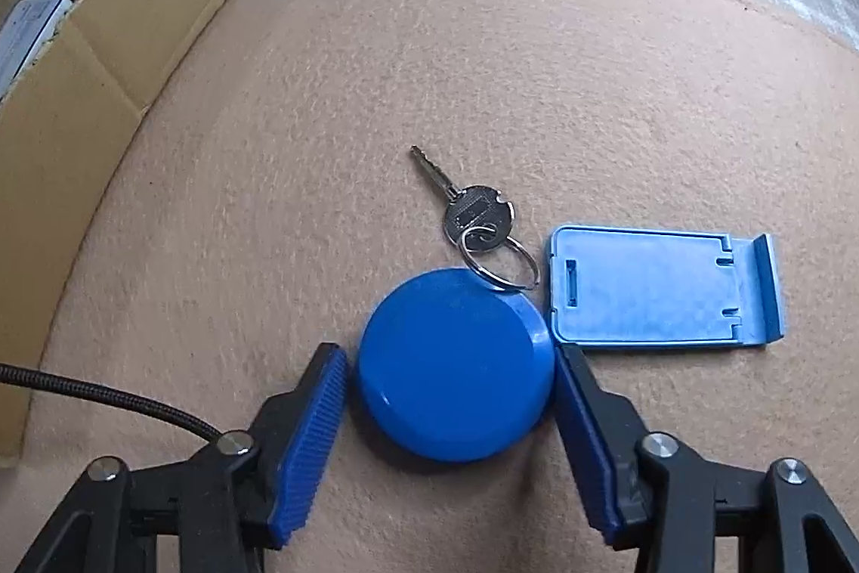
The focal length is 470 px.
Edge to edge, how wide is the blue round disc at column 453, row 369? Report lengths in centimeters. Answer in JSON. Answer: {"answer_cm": 4.8}
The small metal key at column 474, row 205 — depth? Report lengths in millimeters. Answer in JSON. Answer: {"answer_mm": 140}
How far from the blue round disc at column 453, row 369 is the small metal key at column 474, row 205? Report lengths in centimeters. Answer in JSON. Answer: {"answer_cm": 5.2}
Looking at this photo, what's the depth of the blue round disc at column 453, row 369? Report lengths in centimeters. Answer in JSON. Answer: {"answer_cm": 10.9}
